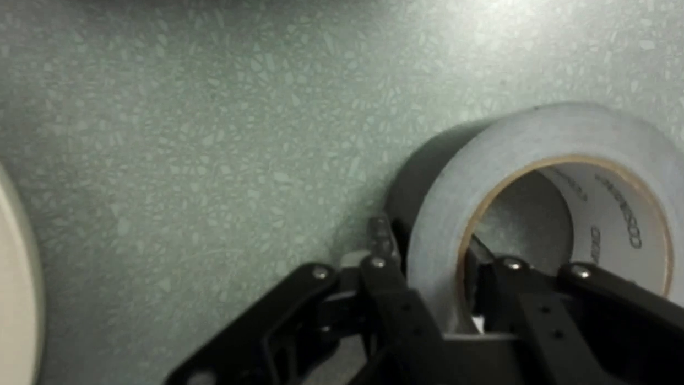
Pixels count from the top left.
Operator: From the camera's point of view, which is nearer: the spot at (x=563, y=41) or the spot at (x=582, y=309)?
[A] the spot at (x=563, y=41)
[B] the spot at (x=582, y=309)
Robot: [B]
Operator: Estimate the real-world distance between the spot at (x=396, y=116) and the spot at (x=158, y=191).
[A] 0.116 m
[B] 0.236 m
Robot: [A]
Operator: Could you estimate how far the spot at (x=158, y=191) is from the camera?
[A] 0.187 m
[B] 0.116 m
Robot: [A]
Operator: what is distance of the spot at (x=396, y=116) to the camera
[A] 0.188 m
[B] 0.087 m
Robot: [A]
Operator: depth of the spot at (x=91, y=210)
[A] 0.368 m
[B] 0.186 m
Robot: [B]
